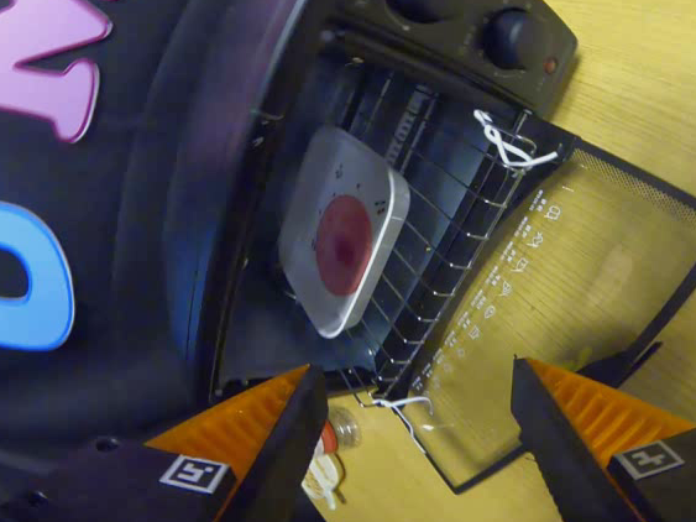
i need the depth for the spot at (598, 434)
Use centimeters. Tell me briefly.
From the viewpoint of this photo, the spot at (598, 434) is 8.2cm away.
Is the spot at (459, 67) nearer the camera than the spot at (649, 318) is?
Yes
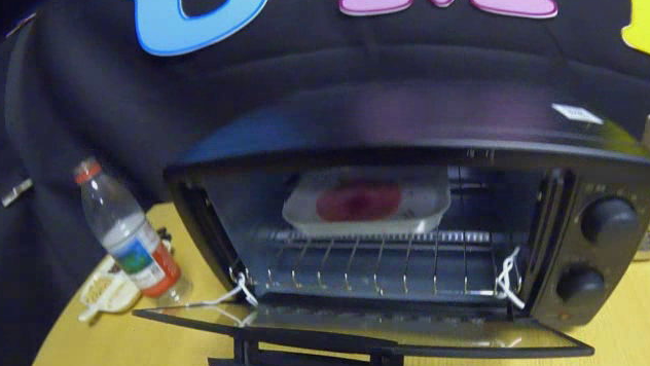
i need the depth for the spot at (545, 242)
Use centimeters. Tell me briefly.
From the viewpoint of this photo, the spot at (545, 242) is 16.3cm away.
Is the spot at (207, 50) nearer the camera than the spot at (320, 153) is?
No
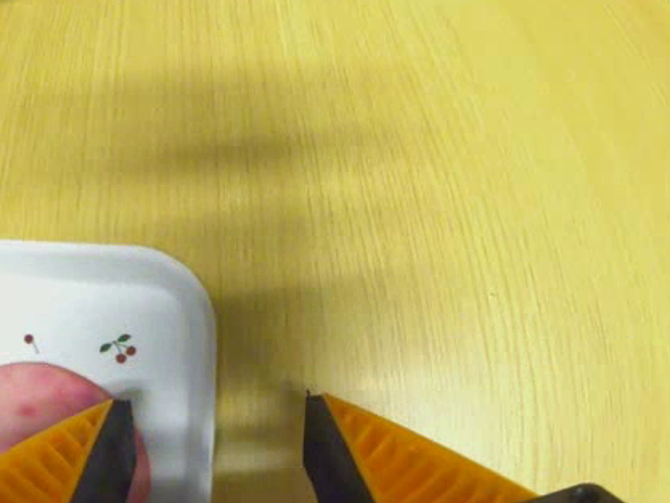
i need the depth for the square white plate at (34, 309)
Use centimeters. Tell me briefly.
From the viewpoint of this photo, the square white plate at (34, 309) is 18.3cm away.
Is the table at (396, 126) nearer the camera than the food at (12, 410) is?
No
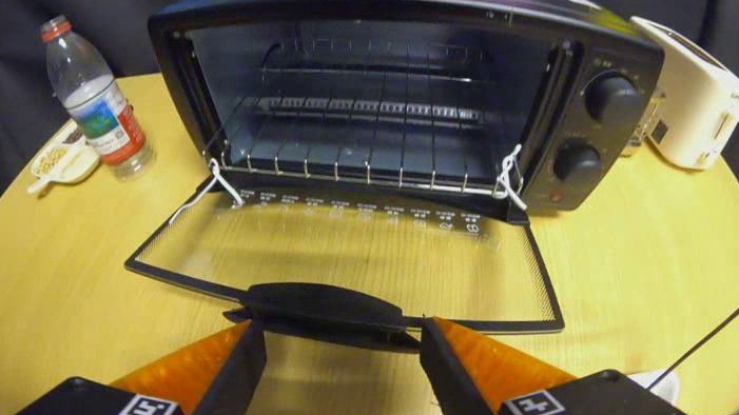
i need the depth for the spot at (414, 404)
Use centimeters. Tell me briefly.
From the viewpoint of this photo, the spot at (414, 404) is 18.9cm away.
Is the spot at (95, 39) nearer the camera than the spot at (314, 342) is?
No
